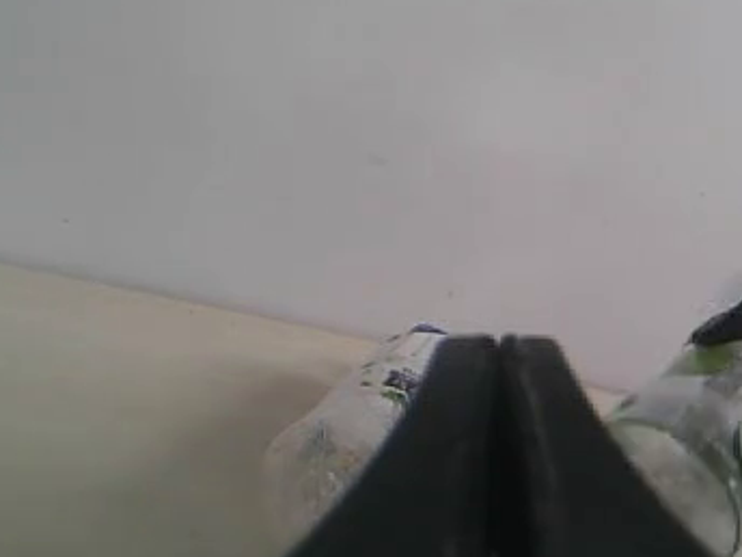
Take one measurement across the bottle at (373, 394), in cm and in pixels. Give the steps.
True size ≈ 13.1 cm
Edge pixels: (267, 512), (432, 329)
Size in the image = √((432 − 267)² + (512 − 329)²) = 246 px
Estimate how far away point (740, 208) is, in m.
0.77
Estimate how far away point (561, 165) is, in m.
0.73
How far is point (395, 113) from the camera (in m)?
0.69
